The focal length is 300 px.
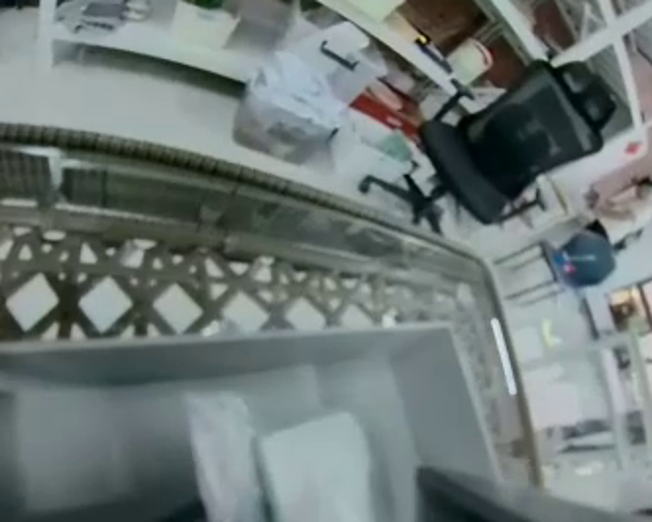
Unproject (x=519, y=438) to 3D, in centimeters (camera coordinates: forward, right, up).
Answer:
(26.0, 22.8, -19.8)

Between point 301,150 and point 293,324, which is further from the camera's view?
point 301,150

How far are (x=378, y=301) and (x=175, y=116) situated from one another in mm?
1226

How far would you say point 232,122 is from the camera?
123.6 cm

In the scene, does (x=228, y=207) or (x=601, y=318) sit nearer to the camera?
(x=228, y=207)

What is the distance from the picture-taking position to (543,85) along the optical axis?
3.718ft

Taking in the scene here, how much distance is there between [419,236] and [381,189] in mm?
1371

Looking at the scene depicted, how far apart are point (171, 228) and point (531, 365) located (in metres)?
2.091

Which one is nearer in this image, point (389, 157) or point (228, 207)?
point (228, 207)

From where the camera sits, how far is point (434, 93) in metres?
1.867

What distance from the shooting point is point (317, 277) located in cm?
21.3

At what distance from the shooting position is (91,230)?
14.3 centimetres

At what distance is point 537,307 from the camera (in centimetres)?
239.1

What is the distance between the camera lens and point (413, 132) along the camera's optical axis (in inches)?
65.35

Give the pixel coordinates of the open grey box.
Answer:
(59, 415)

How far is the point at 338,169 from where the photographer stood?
4.792 feet

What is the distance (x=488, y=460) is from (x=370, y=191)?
1501 millimetres

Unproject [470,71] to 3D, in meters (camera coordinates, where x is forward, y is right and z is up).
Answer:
(1.360, 0.716, 1.011)
